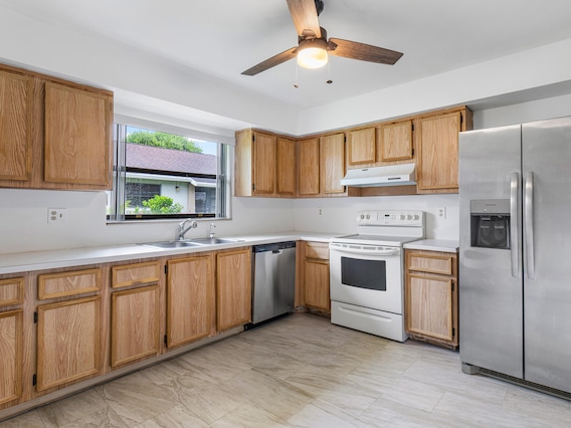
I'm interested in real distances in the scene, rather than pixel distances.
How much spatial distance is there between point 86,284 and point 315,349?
6.14ft

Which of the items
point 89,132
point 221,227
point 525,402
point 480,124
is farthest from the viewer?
point 221,227

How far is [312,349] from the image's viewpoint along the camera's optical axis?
9.45ft

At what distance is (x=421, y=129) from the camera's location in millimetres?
3176

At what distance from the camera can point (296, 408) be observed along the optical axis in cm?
204

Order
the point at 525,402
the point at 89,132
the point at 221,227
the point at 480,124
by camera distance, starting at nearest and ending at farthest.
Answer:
the point at 525,402 < the point at 89,132 < the point at 480,124 < the point at 221,227

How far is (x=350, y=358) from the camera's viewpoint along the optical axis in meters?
2.70

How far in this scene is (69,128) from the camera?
7.78ft

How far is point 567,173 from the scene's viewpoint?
202 centimetres

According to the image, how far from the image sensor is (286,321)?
11.8 ft

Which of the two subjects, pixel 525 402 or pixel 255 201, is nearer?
pixel 525 402

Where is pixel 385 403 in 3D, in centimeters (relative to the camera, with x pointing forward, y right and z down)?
(207, 64, 121)

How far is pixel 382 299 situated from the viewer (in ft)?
10.1

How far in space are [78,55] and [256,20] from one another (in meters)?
1.30

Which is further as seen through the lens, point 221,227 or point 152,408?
point 221,227

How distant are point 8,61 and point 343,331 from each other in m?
3.39

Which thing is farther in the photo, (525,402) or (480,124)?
(480,124)

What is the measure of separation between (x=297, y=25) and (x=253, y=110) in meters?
1.83

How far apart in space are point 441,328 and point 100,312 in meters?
2.69

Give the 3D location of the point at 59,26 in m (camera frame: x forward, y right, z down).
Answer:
(2.27, -1.55, -1.29)

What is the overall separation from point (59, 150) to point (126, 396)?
1.75 m

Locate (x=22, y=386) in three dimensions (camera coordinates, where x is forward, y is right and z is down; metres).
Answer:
(1.96, -1.55, 1.02)

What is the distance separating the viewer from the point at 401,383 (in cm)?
230
